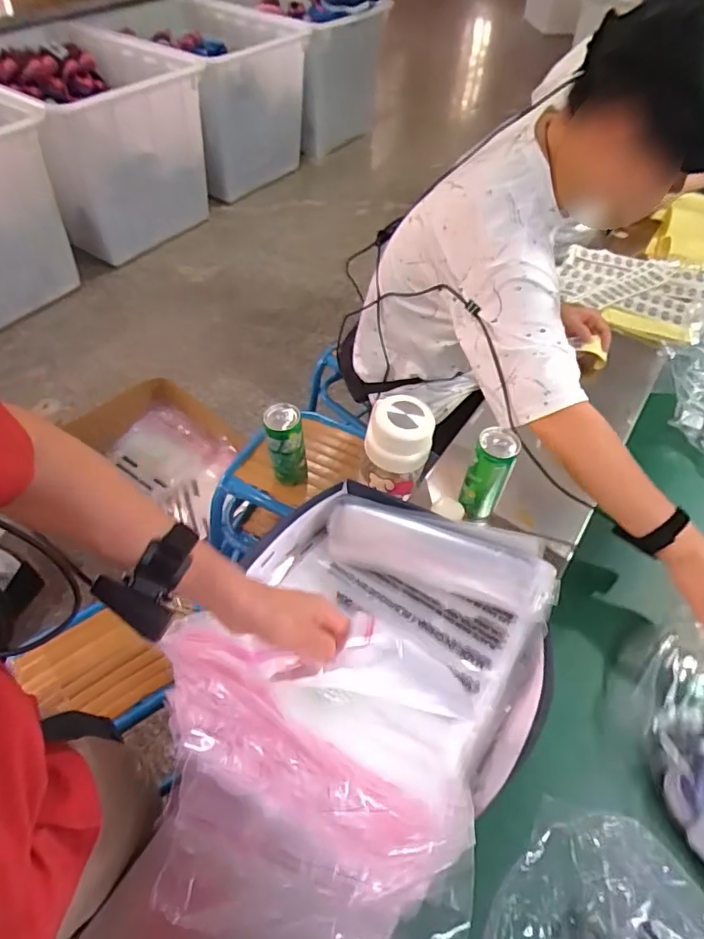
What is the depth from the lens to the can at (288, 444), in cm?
87.9
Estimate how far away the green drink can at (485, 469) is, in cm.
78.6
